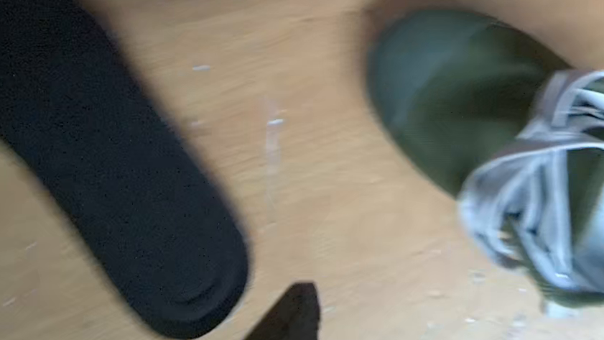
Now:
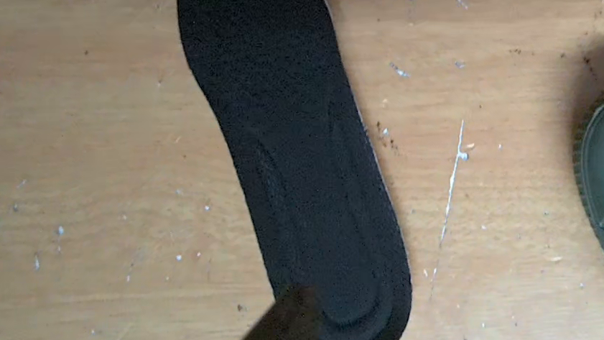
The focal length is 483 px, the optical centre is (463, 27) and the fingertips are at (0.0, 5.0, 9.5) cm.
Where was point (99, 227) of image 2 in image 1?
out of view
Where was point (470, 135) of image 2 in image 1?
[278, 103]
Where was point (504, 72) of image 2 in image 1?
[298, 41]
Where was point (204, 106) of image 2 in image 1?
[4, 153]
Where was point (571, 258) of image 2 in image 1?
[389, 174]
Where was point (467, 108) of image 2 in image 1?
[270, 80]
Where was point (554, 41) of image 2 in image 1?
[336, 3]
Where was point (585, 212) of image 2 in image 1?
[385, 133]
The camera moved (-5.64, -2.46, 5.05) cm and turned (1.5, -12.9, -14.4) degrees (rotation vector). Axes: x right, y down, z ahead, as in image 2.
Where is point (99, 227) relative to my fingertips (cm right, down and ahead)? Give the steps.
Match in image 1: out of view, so can't triangulate
Depth ≈ 24.8 cm
Right of the camera ≈ -18.8 cm
Down from the camera ≈ 9.6 cm
From the fingertips = (right, down, depth) - fingertips = (-18.8, 9.6, 24.8) - (0.0, 5.0, 9.5) = (-18.8, 4.6, 15.3) cm
Is that point where the fingertips would close? no
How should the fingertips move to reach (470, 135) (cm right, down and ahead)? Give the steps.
Match in image 1: (278, 103)
Lens distortion: small
With the camera's turn undone = (278, 103) rotated by (-1.5, 12.9, 14.4) degrees = (380, 78)
Parallax in x = 380 - 470 = -90 px
Pixels from centre = 380 - 463 = -83 px
Depth = (focal length · move right - pixels from centre · move ahead) / parallax = (483 · (-5.64) - (-83) · 5.05) / (-90) = (-2724.12 - (-419.15)) / (-90) = -2304.97 / (-90) = 25.6 cm
Right of the camera ≈ 0.3 cm
Down from the camera ≈ 5.3 cm
From the fingertips = (right, down, depth) - fingertips = (0.3, 5.3, 25.6) - (0.0, 5.0, 9.5) = (0.3, 0.3, 16.1) cm
Is that point where the fingertips would close? no
